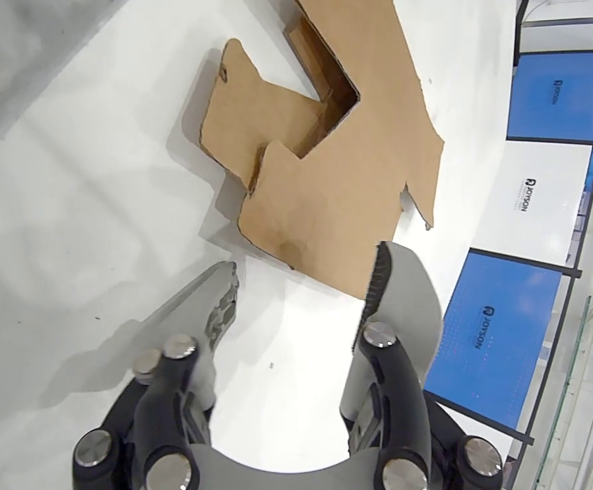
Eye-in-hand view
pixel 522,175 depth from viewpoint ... 313.5 centimeters
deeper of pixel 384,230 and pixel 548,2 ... pixel 548,2
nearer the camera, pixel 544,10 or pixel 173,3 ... pixel 173,3
